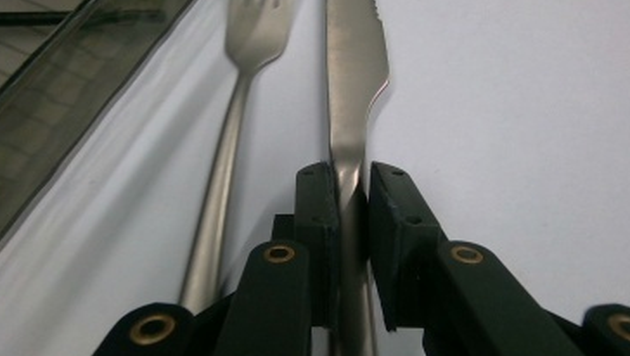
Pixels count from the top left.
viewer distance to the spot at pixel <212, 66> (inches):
5
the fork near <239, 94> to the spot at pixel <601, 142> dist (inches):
5
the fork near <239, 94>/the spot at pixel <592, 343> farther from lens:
fork near <239, 94>
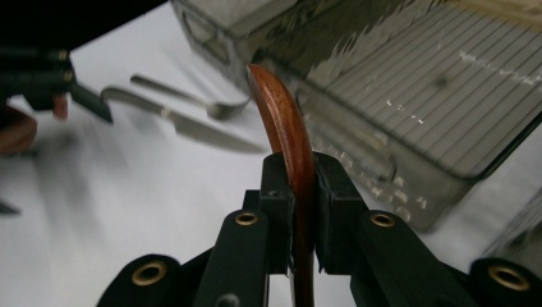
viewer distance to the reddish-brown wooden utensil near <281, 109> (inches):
3
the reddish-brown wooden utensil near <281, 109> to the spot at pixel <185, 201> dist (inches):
7
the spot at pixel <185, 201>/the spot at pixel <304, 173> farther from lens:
spot at pixel <185, 201>
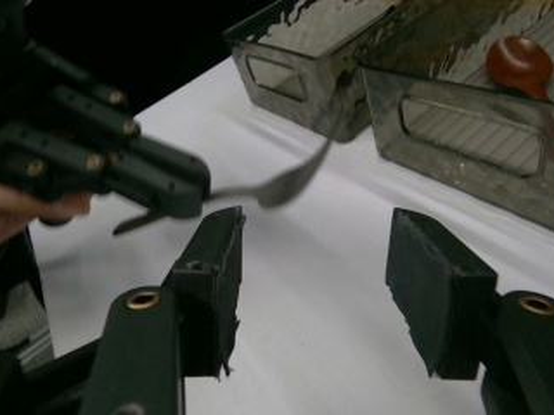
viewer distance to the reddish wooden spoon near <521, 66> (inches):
11
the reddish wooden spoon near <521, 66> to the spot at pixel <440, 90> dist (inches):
5
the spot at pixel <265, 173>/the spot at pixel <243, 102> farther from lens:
spot at pixel <243, 102>
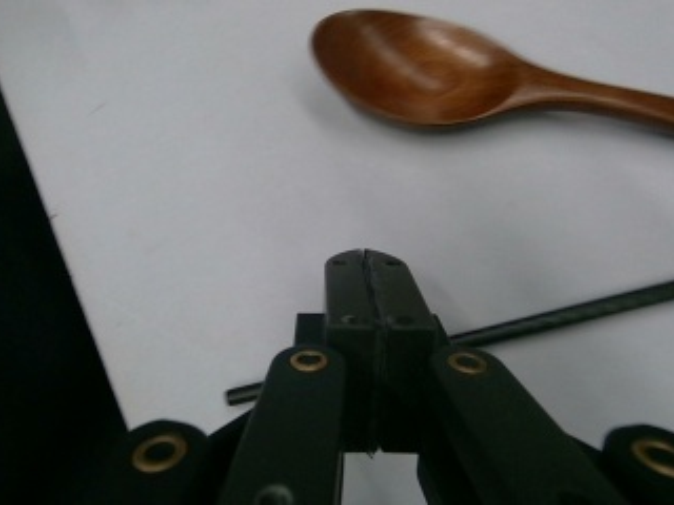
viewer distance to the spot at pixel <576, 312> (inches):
5
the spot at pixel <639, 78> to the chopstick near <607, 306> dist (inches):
3
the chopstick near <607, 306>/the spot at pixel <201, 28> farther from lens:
spot at pixel <201, 28>
